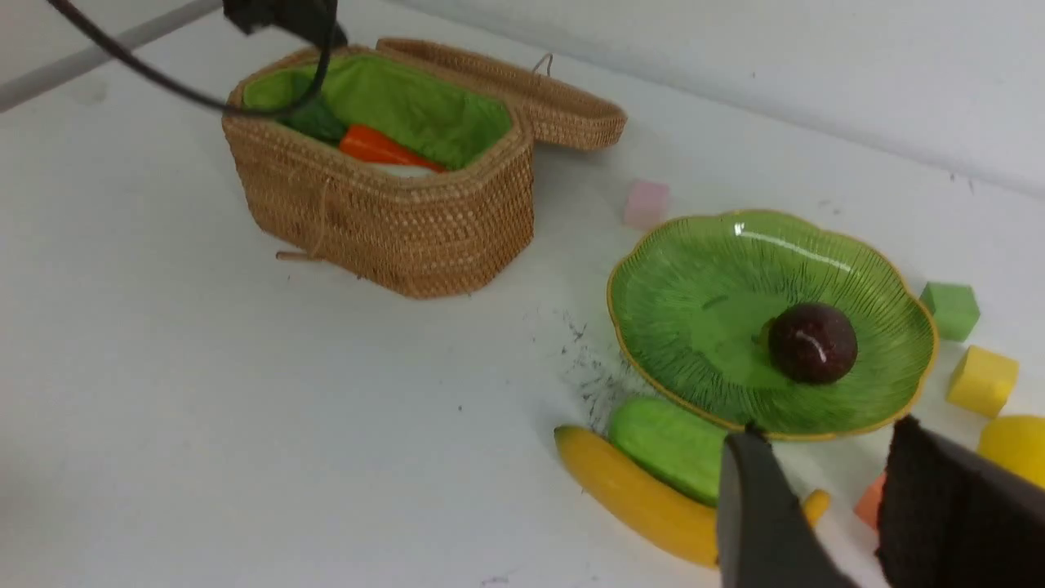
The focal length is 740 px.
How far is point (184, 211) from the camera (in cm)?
73.6
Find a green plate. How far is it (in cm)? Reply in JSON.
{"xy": [716, 272], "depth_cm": 66.3}
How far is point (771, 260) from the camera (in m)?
0.662
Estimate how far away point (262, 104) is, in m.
0.642
